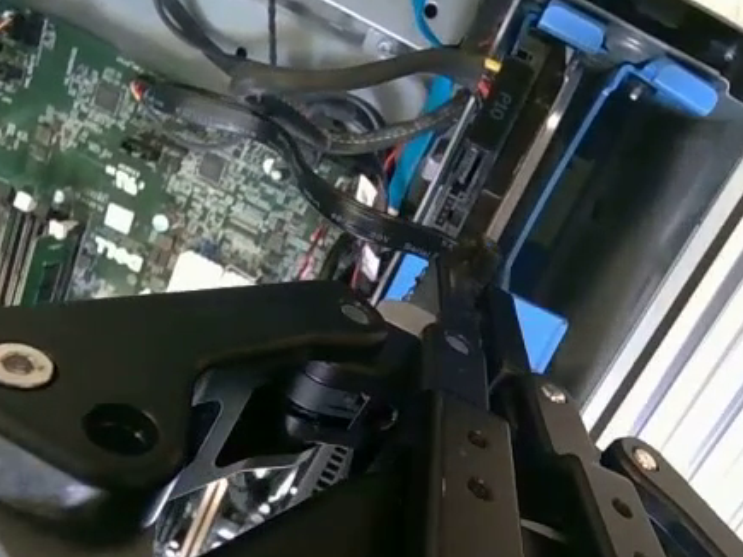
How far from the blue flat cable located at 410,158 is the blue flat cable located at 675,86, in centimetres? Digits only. 10.8
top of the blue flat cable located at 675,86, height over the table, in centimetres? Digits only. 17.3
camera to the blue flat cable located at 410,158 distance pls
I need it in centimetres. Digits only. 24.8
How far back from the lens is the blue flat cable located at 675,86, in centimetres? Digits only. 16.5
